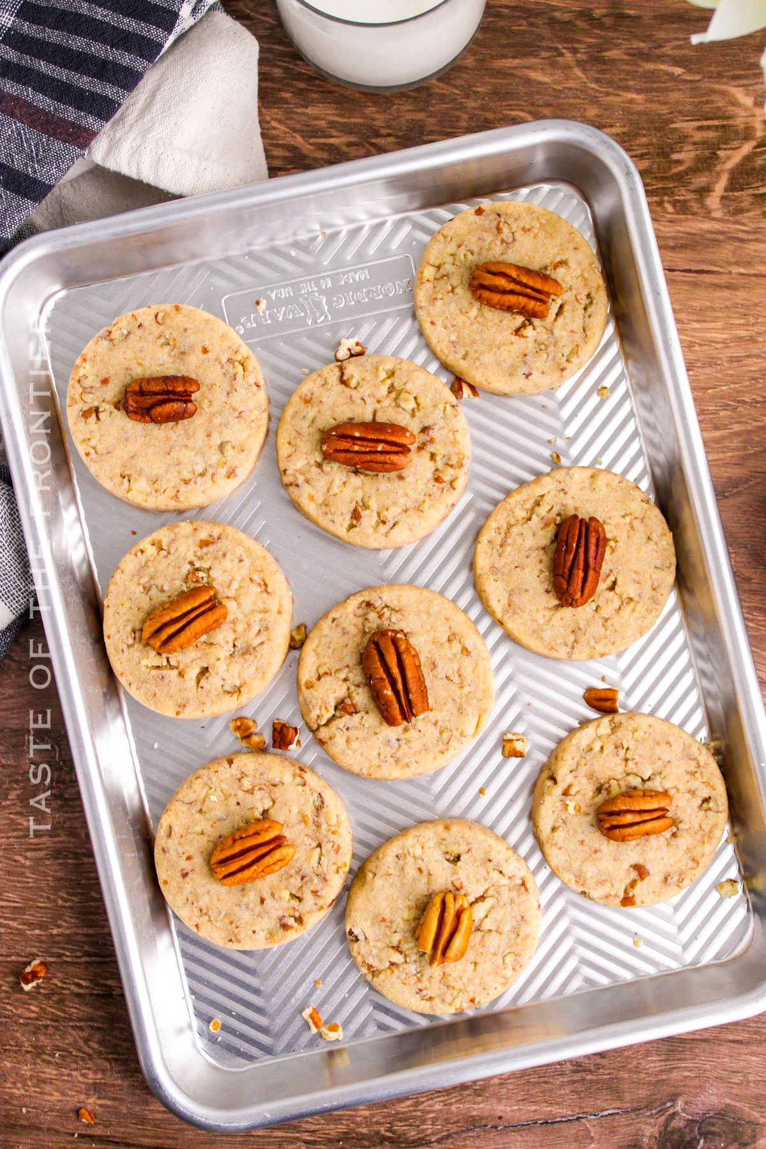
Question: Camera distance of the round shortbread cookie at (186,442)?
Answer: approximately 15.0 in

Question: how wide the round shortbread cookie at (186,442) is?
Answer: approximately 2.7 in

